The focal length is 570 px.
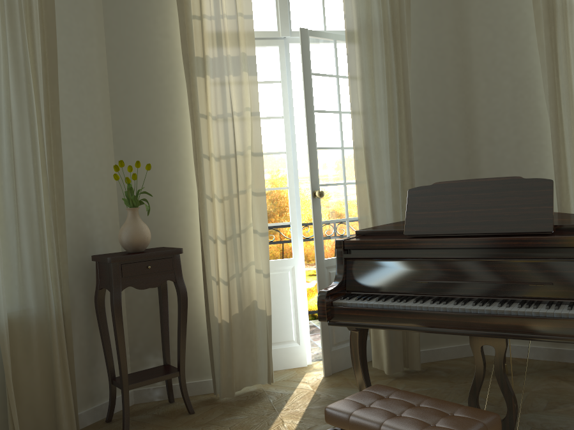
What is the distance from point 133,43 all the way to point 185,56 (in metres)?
0.43

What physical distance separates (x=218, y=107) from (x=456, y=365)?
2693mm

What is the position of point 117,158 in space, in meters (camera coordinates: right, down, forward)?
(-1.22, -0.41, 4.02)

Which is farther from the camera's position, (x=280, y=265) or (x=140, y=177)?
(x=280, y=265)

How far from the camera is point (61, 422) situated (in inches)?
131

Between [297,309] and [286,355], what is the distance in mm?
389

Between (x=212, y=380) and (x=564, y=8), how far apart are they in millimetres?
3714

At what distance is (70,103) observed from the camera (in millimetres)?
3718

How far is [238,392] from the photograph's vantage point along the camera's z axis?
4.17 meters

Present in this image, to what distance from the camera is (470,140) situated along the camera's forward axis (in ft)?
15.3

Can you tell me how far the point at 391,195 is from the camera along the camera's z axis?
14.4 feet

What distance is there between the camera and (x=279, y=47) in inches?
181

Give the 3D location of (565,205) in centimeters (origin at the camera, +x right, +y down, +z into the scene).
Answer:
(201, -7, 414)

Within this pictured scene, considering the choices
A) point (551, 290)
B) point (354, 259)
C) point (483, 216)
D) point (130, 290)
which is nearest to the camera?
point (551, 290)

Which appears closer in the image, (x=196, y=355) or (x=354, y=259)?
(x=354, y=259)

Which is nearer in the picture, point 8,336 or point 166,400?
point 8,336

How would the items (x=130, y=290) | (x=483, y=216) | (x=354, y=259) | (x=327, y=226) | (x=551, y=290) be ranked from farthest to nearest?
(x=327, y=226) → (x=130, y=290) → (x=354, y=259) → (x=483, y=216) → (x=551, y=290)

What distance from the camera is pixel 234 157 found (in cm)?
404

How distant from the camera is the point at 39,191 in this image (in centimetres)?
326

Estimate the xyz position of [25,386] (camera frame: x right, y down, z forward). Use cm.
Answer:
(-151, 99, 324)

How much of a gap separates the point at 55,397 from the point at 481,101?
12.3 feet

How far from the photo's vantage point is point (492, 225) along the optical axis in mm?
2796

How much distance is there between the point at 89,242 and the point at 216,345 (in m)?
1.15
